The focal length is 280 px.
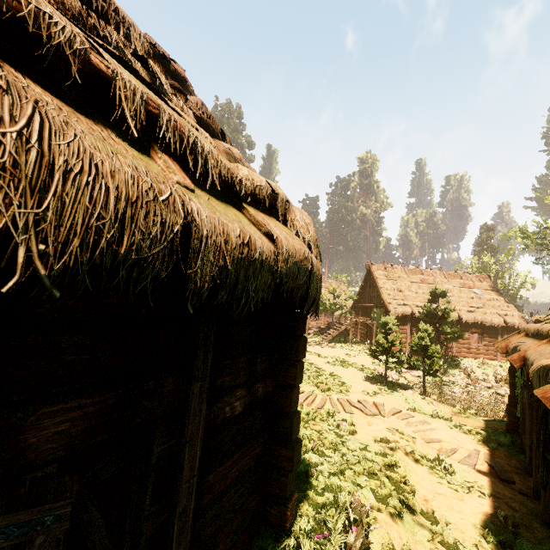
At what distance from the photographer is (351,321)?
24188mm

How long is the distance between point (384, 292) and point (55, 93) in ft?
83.2

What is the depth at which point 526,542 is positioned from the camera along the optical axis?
5254 mm

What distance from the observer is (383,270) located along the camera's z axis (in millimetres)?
26938

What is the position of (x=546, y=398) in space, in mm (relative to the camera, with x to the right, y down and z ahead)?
(3158, 1432, 3193)

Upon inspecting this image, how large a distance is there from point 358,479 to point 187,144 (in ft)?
22.4

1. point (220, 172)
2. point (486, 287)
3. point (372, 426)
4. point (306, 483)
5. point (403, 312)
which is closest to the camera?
point (220, 172)

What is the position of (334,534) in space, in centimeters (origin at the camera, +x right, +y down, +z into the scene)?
(85, 367, 389)

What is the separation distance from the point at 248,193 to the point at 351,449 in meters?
7.21

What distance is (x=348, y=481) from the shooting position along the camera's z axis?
557 cm

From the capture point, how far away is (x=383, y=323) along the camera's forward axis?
14727 mm

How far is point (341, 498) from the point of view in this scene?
16.0 ft

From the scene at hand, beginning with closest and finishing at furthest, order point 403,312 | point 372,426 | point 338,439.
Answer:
point 338,439, point 372,426, point 403,312

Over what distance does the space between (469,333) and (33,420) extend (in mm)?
28688

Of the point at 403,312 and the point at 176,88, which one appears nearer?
the point at 176,88

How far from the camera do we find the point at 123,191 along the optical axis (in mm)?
1046

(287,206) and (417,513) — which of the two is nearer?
(287,206)

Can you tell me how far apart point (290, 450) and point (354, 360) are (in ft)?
56.8

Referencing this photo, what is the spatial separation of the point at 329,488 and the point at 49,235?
622 centimetres

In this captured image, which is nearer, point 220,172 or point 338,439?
point 220,172

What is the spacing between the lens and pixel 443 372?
67.0 ft

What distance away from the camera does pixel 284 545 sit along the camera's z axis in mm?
3543

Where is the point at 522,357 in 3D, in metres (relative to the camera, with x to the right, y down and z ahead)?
(5.72, 1.89, 6.34)
